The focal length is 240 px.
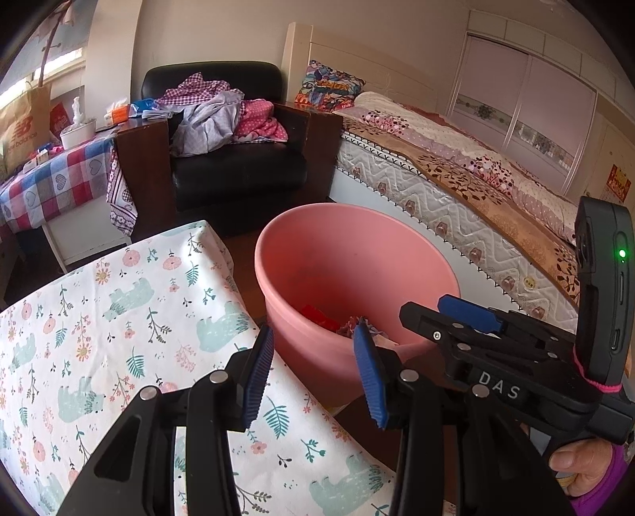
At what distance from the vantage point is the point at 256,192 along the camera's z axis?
92.2 cm

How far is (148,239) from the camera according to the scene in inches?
9.82

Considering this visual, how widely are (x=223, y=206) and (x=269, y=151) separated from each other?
0.999 ft

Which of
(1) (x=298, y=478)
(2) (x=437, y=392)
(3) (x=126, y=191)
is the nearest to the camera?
(2) (x=437, y=392)

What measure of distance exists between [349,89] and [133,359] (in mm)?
1628

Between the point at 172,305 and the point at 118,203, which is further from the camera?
the point at 118,203

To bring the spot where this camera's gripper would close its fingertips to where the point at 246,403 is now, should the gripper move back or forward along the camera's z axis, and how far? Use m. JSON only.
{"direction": "back", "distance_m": 0.060}

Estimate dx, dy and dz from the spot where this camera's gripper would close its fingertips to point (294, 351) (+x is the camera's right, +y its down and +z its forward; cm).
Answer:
(-2.1, 4.4, 9.8)

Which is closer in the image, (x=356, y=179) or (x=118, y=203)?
(x=118, y=203)

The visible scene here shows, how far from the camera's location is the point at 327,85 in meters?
1.171

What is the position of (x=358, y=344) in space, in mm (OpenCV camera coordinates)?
(20, 36, 112)

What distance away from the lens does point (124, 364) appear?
154 mm

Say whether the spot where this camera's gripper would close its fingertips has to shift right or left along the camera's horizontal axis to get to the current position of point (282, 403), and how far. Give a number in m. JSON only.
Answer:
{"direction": "left", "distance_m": 0.025}

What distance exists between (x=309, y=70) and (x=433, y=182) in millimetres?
1099

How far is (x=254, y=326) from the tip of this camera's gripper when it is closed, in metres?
0.095

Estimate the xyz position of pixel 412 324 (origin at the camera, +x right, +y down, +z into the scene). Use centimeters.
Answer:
(6.5, 3.7, 15.3)

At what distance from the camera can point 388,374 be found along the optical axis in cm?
8.4

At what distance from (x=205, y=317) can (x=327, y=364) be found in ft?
0.394

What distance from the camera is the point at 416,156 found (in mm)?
812

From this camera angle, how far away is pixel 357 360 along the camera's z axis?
0.109m

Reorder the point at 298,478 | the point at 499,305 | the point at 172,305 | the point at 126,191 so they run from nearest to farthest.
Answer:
the point at 298,478, the point at 172,305, the point at 126,191, the point at 499,305

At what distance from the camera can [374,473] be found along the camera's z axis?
0.407 feet

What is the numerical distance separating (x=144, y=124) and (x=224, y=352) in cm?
78.7

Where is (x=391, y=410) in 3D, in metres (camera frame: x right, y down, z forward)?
(0.024, 0.046, 0.067)

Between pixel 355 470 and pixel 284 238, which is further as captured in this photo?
pixel 284 238

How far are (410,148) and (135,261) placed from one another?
101.7 cm

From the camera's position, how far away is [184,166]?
0.724 m
